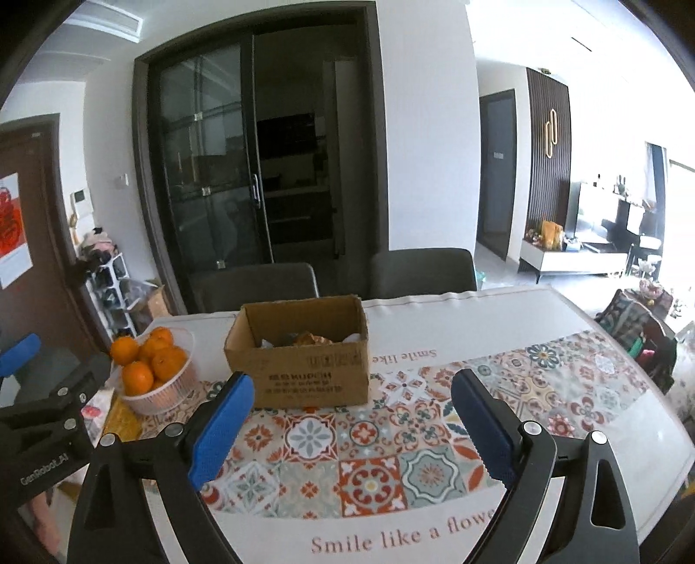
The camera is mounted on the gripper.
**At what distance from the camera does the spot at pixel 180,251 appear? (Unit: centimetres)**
About 155.0 centimetres from the camera.

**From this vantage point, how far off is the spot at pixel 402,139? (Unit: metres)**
It's about 1.260 metres away.

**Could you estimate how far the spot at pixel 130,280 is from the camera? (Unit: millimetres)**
Depth: 1373 millimetres.

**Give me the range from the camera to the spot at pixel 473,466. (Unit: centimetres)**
The depth is 32.8 centimetres.

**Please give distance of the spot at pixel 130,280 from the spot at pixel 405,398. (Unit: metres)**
They're about 1.885 metres apart.

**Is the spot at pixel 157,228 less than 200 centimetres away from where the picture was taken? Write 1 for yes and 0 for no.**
1

